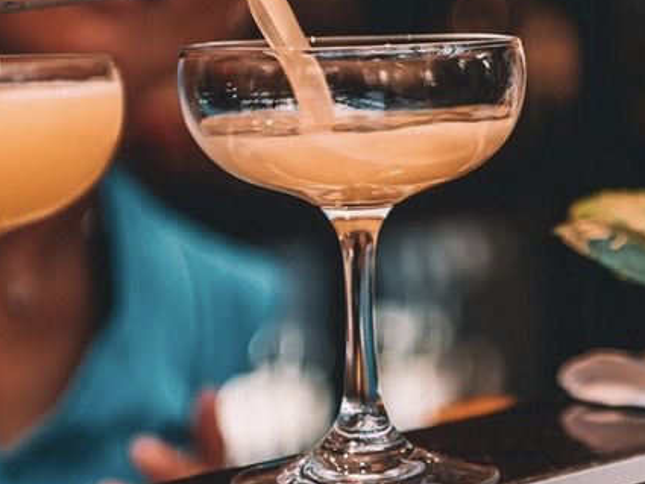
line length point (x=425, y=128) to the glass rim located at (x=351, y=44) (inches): 1.7
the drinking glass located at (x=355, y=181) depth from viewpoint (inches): 30.5
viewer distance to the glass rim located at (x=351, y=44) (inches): 31.2
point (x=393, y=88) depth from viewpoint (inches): 29.7
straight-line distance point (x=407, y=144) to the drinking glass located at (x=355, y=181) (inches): 0.8
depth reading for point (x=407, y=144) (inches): 30.2
